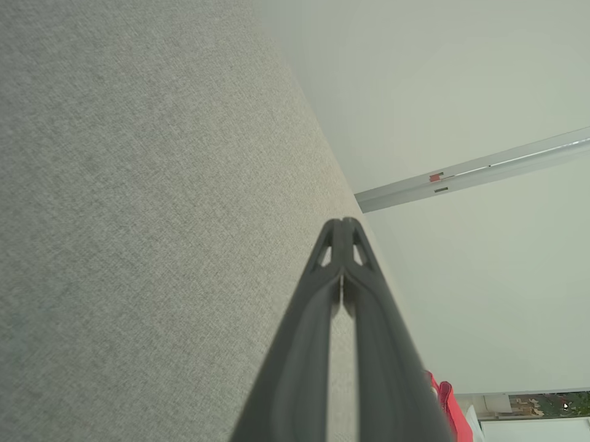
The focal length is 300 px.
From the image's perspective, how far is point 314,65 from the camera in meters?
0.67

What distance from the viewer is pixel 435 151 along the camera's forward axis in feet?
2.24

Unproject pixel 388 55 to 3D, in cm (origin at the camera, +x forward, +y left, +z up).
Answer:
(60.5, -19.9, 35.5)

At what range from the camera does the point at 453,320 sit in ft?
3.13

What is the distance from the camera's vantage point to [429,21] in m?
0.55

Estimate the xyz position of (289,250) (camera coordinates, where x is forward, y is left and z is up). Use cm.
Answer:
(28.0, 0.5, -2.7)

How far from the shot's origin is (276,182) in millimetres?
289

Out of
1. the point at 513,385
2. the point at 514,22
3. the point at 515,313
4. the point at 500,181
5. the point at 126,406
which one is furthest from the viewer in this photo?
the point at 513,385

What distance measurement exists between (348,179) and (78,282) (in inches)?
28.16

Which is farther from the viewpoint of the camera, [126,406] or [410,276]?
[410,276]

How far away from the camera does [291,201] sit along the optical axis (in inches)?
11.95

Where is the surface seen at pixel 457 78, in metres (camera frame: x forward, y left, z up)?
(0.586, -0.345, 0.304)

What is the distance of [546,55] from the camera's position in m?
0.51

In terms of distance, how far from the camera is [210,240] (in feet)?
0.69

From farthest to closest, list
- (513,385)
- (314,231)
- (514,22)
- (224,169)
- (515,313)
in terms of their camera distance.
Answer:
(513,385) > (515,313) > (514,22) > (314,231) > (224,169)

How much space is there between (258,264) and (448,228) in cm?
70.4

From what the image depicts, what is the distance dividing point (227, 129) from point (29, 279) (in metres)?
0.16

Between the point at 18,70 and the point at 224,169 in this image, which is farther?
the point at 224,169

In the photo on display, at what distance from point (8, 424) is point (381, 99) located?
28.20 inches

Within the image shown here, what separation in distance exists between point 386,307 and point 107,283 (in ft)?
0.48

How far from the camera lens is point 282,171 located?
301 mm

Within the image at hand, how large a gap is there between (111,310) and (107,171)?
0.234 ft

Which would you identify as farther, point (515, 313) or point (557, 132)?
point (515, 313)
